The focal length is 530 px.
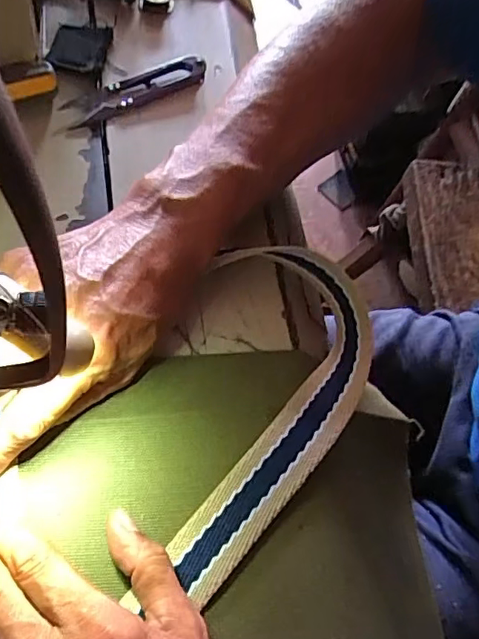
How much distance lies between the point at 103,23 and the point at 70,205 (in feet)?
0.497

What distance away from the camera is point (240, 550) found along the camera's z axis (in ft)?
0.779

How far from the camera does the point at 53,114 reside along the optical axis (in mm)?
347

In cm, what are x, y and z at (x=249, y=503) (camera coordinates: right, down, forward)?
(0.4, 8.6, 24.6)

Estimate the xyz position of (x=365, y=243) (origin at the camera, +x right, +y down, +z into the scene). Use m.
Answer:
(0.198, -0.120, 0.951)

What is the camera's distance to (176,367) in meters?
0.281

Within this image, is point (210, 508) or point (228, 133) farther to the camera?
point (228, 133)

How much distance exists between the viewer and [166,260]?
0.819 feet

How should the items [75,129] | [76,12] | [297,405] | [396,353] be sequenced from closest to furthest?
[297,405] → [75,129] → [76,12] → [396,353]

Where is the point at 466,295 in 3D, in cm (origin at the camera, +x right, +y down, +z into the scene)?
(27.6, -2.6, 73.6)

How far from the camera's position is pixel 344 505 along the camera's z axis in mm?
267

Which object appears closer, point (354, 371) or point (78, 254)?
point (78, 254)

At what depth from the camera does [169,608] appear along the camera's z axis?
0.204m

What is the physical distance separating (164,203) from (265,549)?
17.0 centimetres

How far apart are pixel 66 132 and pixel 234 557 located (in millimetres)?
275

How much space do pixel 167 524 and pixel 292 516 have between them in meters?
0.059

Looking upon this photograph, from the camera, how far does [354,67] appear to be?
0.331 meters

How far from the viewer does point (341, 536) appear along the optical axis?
0.262m

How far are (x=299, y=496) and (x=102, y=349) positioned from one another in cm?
11.8

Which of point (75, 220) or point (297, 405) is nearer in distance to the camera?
point (297, 405)

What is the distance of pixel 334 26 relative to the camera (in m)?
0.318

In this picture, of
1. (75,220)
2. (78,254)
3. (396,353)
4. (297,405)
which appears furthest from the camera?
(396,353)

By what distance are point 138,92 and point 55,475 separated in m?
0.255
